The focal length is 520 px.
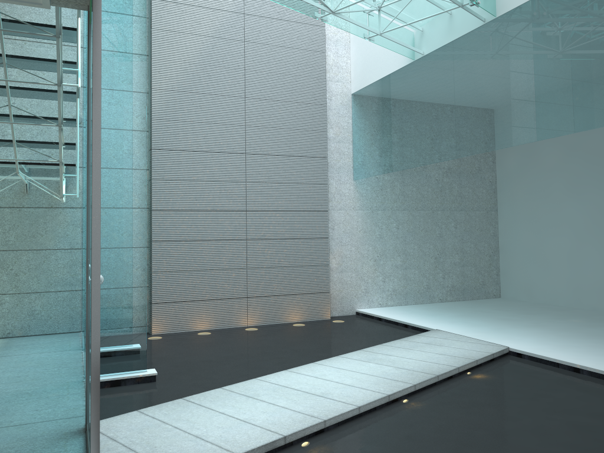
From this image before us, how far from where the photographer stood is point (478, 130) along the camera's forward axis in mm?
4437

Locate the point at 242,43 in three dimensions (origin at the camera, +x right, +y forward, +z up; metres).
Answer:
(-0.65, 5.74, 1.81)

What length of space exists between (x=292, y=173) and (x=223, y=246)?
113 cm

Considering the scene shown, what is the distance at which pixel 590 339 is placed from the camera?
171 inches

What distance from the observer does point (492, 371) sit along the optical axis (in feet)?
11.8

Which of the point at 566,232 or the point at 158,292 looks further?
the point at 566,232

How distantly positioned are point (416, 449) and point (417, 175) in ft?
15.9

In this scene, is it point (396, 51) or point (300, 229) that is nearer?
point (396, 51)

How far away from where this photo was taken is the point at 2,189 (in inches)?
193

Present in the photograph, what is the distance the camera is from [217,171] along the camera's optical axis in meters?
5.56

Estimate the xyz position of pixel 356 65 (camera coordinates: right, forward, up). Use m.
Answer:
(0.66, 6.36, 1.74)

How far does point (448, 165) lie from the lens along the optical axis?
702cm

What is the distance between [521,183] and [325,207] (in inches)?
110

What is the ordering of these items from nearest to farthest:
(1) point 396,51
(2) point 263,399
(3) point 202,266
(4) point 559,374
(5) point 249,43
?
(2) point 263,399, (4) point 559,374, (1) point 396,51, (3) point 202,266, (5) point 249,43

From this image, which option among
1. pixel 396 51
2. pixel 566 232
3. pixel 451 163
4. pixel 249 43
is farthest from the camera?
pixel 451 163

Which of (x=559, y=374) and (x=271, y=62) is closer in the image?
(x=559, y=374)

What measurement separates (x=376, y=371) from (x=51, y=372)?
2.20 m

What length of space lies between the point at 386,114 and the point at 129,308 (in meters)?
3.51

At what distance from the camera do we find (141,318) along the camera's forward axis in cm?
353

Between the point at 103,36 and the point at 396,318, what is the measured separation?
393 cm

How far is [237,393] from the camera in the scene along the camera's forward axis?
3.00 metres

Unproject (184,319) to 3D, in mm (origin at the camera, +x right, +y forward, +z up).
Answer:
(-1195, 5338, -1134)

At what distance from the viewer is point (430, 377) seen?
328cm
